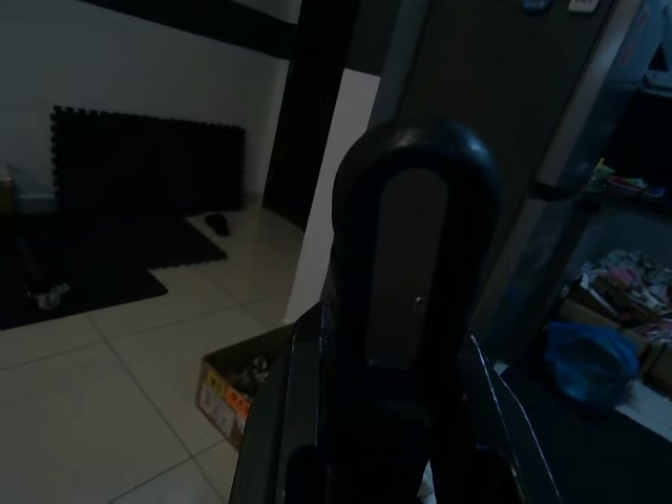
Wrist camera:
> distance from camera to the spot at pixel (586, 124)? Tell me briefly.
109 cm, roughly.
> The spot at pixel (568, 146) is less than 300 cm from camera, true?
yep
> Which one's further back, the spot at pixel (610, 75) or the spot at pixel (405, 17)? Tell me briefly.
the spot at pixel (405, 17)
